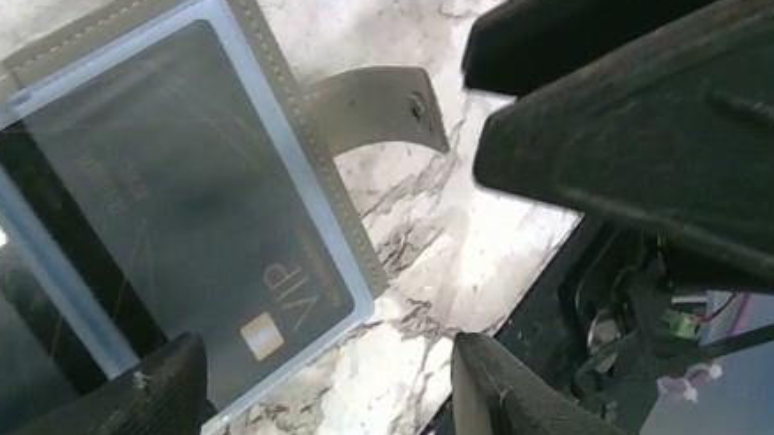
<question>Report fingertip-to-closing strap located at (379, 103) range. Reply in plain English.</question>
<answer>Straight-line range from the fingertips to the closing strap located at (379, 103): 76 millimetres.</answer>
